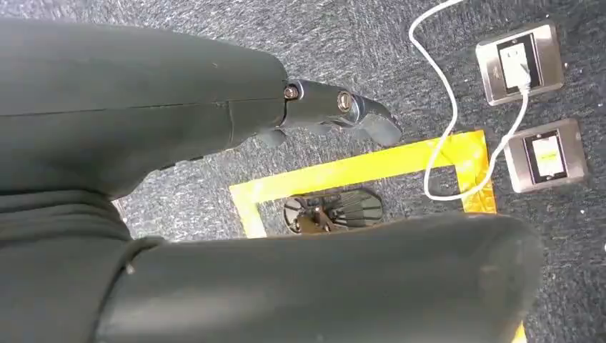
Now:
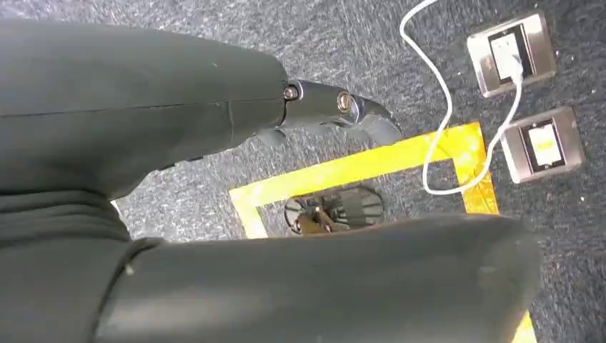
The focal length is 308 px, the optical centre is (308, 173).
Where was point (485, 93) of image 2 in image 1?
[491, 102]
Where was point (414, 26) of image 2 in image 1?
[423, 30]
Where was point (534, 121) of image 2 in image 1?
[538, 131]
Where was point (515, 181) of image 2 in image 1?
[516, 190]
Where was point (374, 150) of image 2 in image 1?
[377, 153]
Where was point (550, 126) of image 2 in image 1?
[554, 137]
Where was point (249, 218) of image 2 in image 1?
[248, 214]
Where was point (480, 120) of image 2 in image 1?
[484, 128]
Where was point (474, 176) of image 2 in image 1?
[476, 184]
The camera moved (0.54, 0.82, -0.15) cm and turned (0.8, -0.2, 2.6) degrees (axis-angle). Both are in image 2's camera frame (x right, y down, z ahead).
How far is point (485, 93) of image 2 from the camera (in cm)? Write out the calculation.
Match in image 1: (491, 102)
Lens distortion: small
Without the rotation = (491, 102) rotated by (-0.8, 0.2, -2.6) degrees = (489, 98)
Disparity in y = 98 - 93 = 5 px, too small to triangulate
Depth ≈ 52.2 cm
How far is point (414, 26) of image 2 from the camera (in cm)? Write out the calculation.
Match in image 1: (423, 30)
Lens distortion: small
Without the rotation = (423, 30) rotated by (-0.8, 0.2, -2.6) degrees = (417, 30)
Disparity in y = 30 - 26 = 4 px, too small to triangulate
Depth ≈ 52.6 cm
